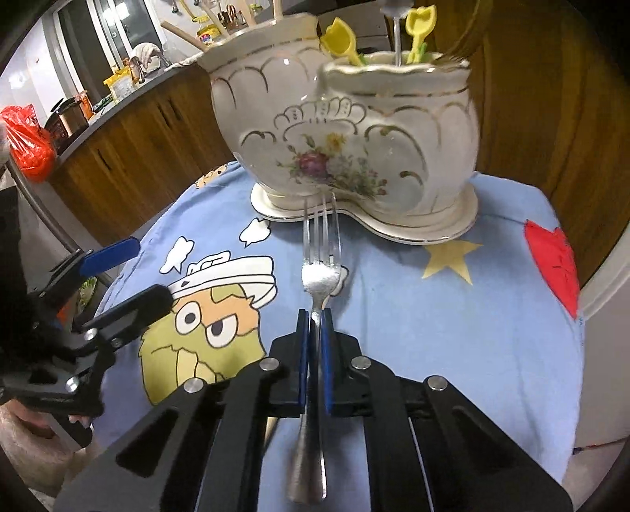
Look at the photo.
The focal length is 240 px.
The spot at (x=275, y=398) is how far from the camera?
7 cm
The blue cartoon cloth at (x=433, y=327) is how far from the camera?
12 cm
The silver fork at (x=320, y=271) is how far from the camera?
14 cm
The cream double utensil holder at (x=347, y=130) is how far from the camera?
11 cm
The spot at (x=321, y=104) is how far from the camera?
11 cm
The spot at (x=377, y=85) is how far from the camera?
8 cm
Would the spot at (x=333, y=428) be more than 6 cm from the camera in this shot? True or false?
true
